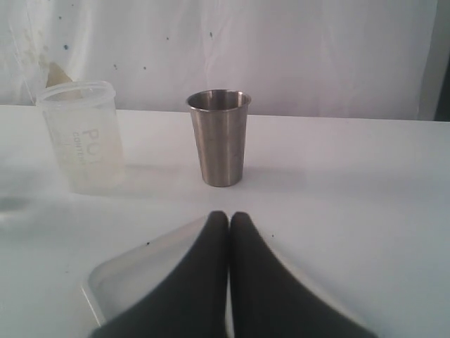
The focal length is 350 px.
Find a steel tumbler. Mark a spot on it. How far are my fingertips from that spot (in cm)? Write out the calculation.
Where the fingertips would meet: at (228, 250), depth ≈ 12.0 cm
Steel tumbler: at (219, 137), depth ≈ 45.4 cm
Ahead = object depth - fingertip depth = 45.4 - 12.0 = 33.4 cm
Right of the fingertips ≈ -0.8 cm
Down from the fingertips ≈ -5.4 cm
Straight-line distance = √(ahead² + right² + down²) = √(33.4² + (-0.8)² + (-5.4)²) = 33.8 cm
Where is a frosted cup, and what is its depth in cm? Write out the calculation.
Position in the image: (81, 137)
Edge pixels: (73, 82), (89, 194)
Size in the image = √((89 - 73)² + (194 - 82)²) = 113 px
Actual size ≈ 16.3 cm
Distance = focal length × actual size / size in the image = 350 × 16.3 / 113 = 50.5 cm
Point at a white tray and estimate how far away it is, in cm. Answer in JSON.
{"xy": [141, 270], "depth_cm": 36.4}
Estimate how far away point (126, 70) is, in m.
0.805
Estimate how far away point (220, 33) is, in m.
0.727
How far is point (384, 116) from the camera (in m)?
0.746
